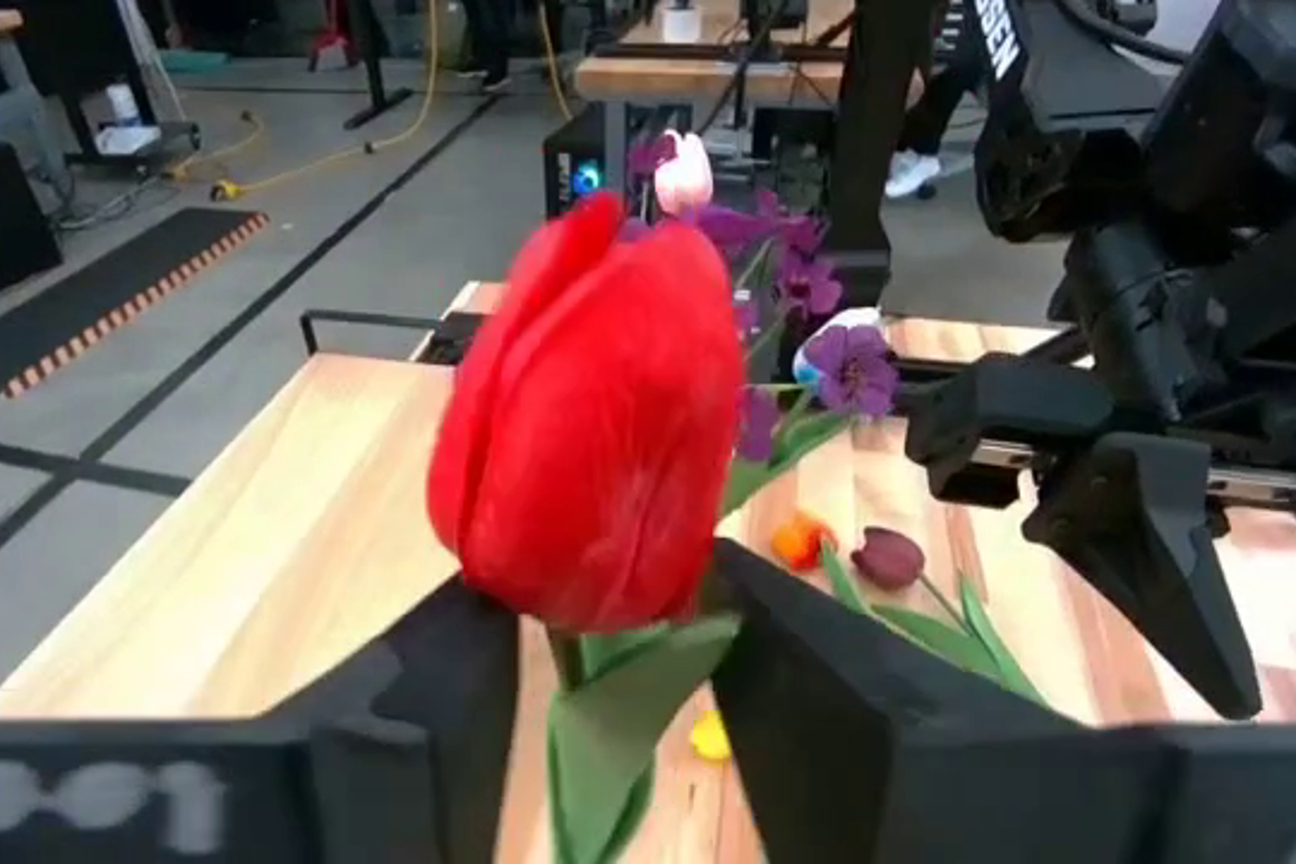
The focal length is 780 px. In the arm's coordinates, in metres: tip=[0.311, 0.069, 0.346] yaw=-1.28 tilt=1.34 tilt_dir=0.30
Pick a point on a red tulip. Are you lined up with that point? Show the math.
Red tulip: pixel (589, 433)
Spot straight below the gripper: (616, 574)
Error right in the picture ≈ -0.004 m
Error up in the picture ≈ -0.014 m (as if seen from straight overhead; perspective puts the point's pixel above the landing spot)
Picture right, in the arm's axes = (cos(yaw), sin(yaw)) = (cos(-1.28), sin(-1.28)) = (0.287, -0.958)
Picture up, in the arm's axes = (-sin(yaw), cos(yaw)) = (0.958, 0.287)
Move = error right × picture right + error up × picture up = -0.004 × (0.287, -0.958) + (-0.014) × (0.958, 0.287) = (-0.015, 0.000) m
Goal = tip + move = (0.311, 0.069) + (-0.015, 0.000) = (0.296, 0.069) m
Length of the move = √((-0.015)² + 0.000²) = 0.015 m
Lined up (within 0.02 m)? 0.015 < 0.02, so yes
